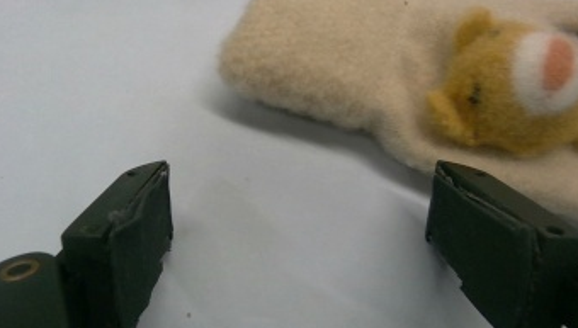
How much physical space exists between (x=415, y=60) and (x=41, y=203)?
12.6 centimetres

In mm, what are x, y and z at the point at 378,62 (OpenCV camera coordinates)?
(28, -32, 116)

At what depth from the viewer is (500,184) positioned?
0.08 meters

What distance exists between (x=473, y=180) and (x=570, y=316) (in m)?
0.03

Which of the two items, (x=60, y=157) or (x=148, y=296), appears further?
(x=60, y=157)

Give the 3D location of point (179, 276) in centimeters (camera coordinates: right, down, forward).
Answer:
(-3.1, 3.2, 10.3)

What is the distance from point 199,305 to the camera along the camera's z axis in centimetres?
9.9

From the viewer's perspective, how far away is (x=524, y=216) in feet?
0.22

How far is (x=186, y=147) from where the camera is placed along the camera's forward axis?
0.12m

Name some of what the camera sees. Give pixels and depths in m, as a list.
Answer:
- bear glove (385, 70): 0.116 m

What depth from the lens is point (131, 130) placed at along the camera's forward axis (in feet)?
0.41

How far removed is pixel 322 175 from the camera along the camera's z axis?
0.12 meters

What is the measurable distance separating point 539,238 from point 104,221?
0.07 meters

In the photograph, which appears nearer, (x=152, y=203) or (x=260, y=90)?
(x=152, y=203)

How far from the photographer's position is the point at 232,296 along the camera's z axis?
0.332 feet

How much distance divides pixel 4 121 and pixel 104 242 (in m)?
0.10

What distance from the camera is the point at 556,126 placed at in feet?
0.33
